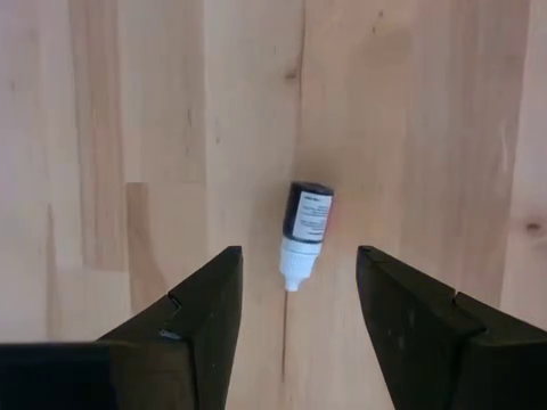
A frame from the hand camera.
The camera depth at the spot at pixel x=64, y=221 is 19.7 cm.
The estimated depth of the spot at pixel x=248, y=358 from the camera is 18.8 cm.
The camera is separated from the spot at pixel x=344, y=286 by 17.2 cm.
The photo places the spot at pixel x=407, y=320 at a depth of 8.0 cm.
The spot at pixel x=64, y=221 and the spot at pixel x=407, y=320 are 18.3 cm apart.
